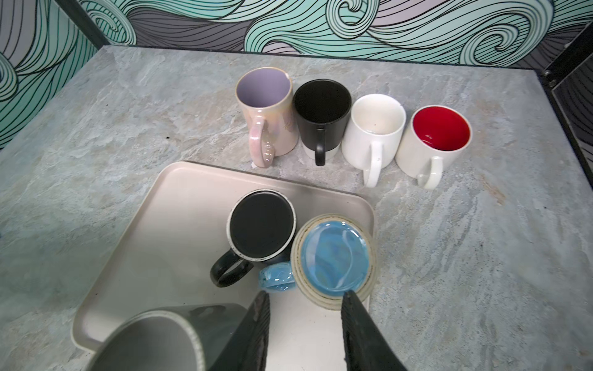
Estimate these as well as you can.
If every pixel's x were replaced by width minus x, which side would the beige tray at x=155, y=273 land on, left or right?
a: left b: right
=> b
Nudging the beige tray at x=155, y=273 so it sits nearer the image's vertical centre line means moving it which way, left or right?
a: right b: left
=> a
